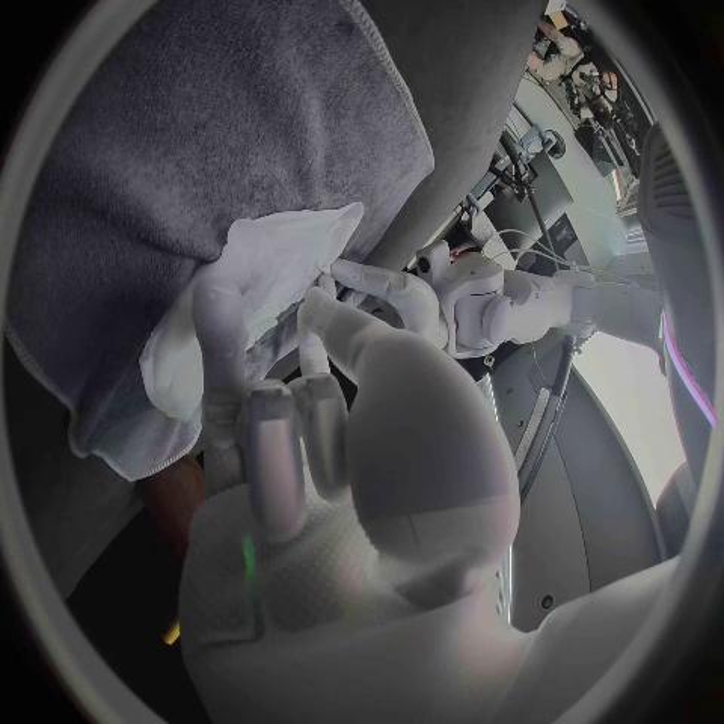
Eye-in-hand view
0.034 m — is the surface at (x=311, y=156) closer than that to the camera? no
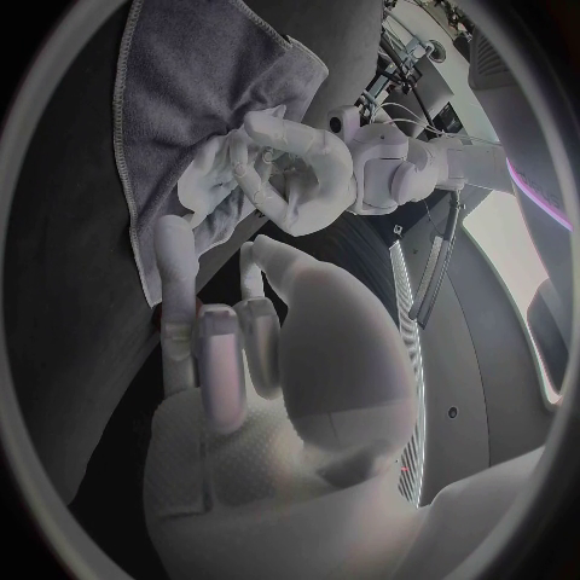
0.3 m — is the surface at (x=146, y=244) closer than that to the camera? yes
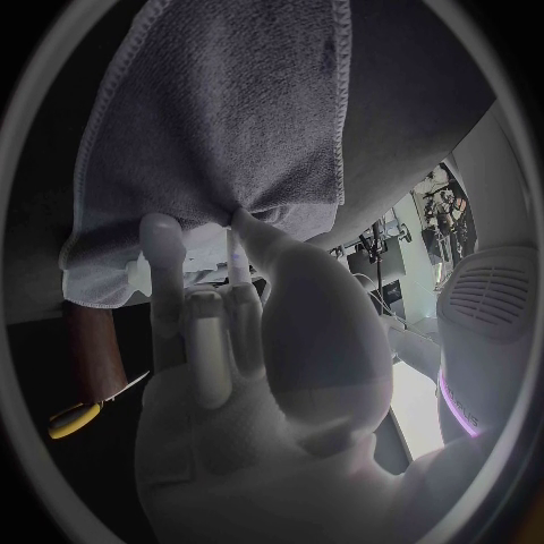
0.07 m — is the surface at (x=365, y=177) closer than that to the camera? no
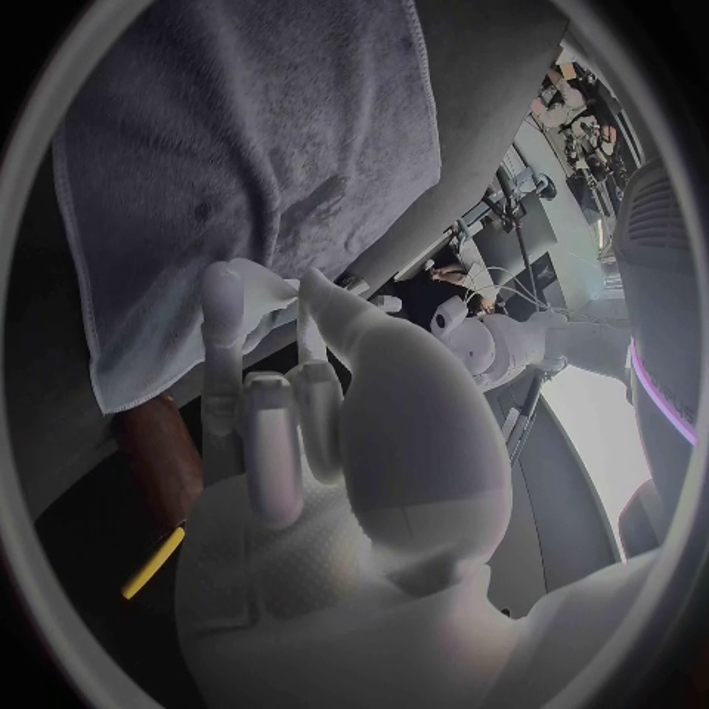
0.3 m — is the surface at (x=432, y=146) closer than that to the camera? yes
